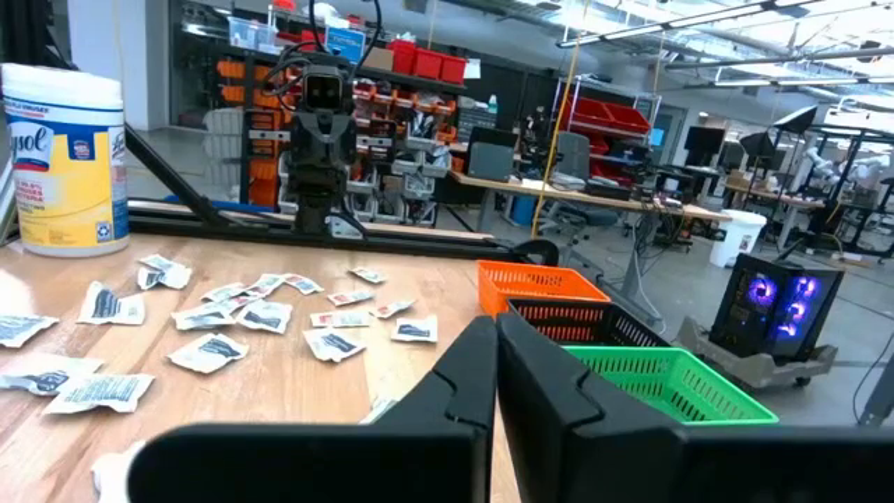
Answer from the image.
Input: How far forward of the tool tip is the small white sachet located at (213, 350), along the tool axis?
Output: 25.7 cm more.
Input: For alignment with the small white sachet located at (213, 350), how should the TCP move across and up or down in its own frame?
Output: The gripper should go 22.5 cm left and 16.9 cm down.
